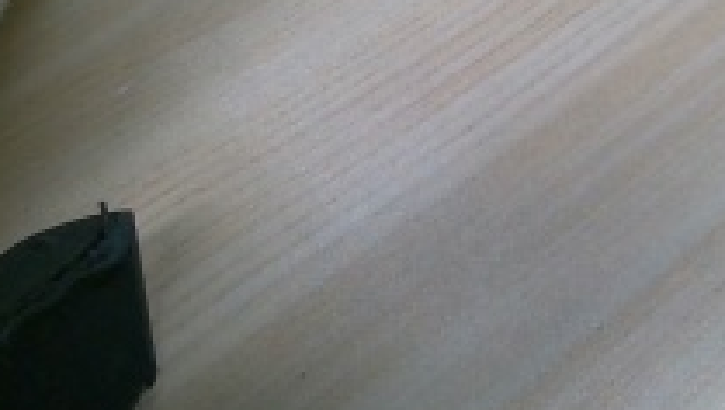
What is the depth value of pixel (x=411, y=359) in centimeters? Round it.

About 10 centimeters from the camera.

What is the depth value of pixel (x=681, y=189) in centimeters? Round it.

About 11 centimeters from the camera.

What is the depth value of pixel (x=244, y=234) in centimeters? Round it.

About 11 centimeters from the camera.

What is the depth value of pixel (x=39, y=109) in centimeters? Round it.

About 12 centimeters from the camera.

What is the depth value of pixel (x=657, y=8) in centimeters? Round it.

About 12 centimeters from the camera.

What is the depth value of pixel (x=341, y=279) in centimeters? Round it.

About 11 centimeters from the camera.

